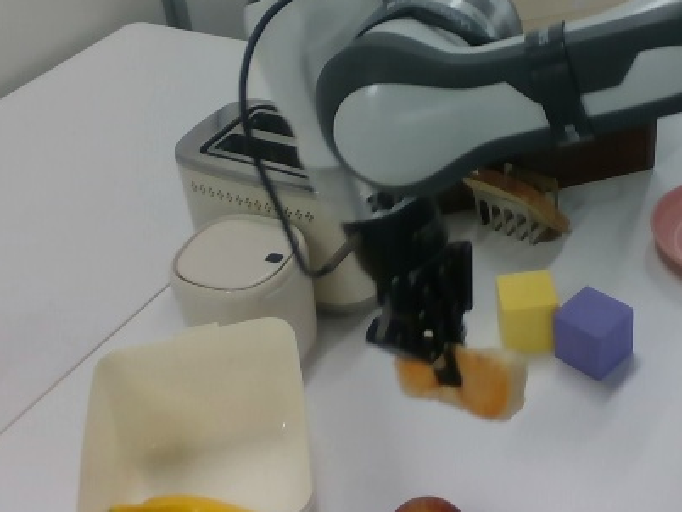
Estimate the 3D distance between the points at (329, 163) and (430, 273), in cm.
13.6
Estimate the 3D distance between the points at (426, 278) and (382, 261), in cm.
5.4
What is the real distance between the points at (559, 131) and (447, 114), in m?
0.06
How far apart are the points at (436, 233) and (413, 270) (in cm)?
3.2
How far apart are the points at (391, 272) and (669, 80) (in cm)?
29.0
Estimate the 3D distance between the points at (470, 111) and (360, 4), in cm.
14.1
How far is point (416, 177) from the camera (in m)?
0.59
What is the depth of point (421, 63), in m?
0.57
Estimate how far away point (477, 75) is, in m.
0.56
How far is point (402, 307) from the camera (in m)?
0.77
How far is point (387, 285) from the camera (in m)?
0.77
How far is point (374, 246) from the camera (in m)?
0.75
